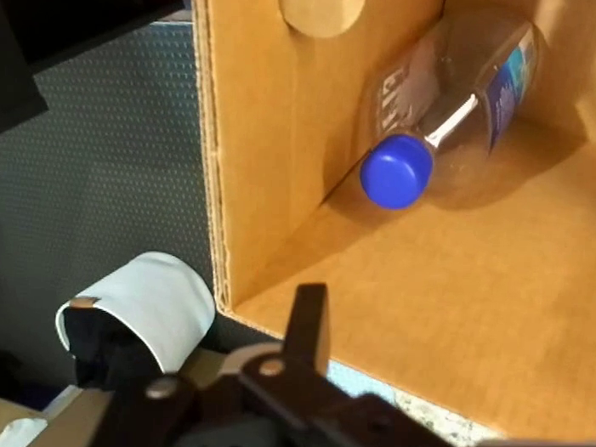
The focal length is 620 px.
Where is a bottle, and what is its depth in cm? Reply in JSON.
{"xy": [446, 96], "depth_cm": 30.9}
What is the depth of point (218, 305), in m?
0.256
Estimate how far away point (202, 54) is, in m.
0.190
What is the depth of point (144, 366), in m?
2.040
